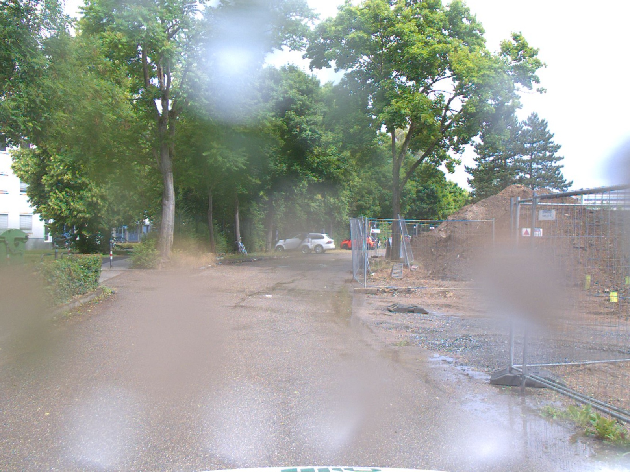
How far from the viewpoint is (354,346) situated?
9720 millimetres

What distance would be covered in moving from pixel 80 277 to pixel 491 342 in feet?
27.4

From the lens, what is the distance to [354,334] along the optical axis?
10811 mm

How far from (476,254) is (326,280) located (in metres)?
6.01

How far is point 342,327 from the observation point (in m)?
11.6

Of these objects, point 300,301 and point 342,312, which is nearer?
point 342,312

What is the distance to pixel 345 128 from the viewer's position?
95.7 feet

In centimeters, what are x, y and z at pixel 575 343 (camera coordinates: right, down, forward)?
(415, 164, 1025)

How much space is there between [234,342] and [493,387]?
4.10 m

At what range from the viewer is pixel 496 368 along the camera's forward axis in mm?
8184

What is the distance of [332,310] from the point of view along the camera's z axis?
14166 mm

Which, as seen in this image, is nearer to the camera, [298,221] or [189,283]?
[189,283]

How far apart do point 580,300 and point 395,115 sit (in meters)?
10.3

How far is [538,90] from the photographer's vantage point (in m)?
23.8

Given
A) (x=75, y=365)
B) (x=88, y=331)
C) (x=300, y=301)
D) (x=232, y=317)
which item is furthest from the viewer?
(x=300, y=301)

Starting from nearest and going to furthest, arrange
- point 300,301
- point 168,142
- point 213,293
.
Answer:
1. point 300,301
2. point 213,293
3. point 168,142

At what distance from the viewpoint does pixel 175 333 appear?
10246mm

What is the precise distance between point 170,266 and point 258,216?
2187 cm

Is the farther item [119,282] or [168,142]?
[168,142]

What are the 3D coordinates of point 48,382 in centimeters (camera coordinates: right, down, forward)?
(-284, 148, 671)

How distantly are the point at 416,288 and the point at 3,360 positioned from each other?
13.7 m

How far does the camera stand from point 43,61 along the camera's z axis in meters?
9.31

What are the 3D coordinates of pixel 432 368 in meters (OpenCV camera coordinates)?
(1.48, 1.60, 8.08)
